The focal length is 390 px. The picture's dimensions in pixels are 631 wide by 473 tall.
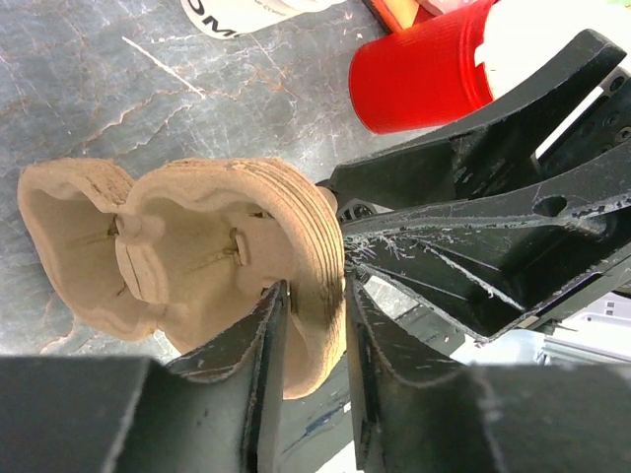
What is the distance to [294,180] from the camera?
140 millimetres

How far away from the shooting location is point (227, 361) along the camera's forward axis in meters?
0.07

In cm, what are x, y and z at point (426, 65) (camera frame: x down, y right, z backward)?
(-15.9, 9.7, -35.4)

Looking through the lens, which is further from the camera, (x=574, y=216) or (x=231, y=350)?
(x=574, y=216)

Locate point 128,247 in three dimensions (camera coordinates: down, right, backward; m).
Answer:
(0.005, -0.089, -0.179)

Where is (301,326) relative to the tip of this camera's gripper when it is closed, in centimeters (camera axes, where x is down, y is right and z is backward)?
(1.5, -0.6, 0.2)

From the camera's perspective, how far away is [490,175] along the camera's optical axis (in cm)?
17.8

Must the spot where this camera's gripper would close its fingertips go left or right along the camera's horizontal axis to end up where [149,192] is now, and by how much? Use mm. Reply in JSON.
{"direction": "left", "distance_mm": 70}

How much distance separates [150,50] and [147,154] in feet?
0.25

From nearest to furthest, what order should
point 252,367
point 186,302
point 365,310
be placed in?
point 252,367
point 365,310
point 186,302

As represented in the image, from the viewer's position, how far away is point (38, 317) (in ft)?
0.84

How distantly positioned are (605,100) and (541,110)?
0.02 meters

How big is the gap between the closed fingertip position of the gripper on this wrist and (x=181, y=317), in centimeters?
7.7

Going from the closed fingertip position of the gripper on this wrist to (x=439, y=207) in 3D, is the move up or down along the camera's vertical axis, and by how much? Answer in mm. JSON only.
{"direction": "up", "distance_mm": 30}

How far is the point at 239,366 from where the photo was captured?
2.79 inches

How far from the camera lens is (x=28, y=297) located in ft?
0.82

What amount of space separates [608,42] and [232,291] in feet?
0.62

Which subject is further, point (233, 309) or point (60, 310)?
point (60, 310)

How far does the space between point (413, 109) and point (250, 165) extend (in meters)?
0.29

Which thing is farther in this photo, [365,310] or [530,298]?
[530,298]

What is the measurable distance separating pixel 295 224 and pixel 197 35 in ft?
0.85

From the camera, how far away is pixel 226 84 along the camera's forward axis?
0.33 m

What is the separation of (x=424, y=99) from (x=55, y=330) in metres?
0.36

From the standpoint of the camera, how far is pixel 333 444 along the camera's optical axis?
453mm

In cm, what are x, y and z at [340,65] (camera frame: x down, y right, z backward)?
(-18.7, 2.1, -41.6)

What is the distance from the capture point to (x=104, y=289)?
224mm

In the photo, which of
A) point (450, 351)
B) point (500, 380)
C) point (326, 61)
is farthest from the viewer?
point (450, 351)
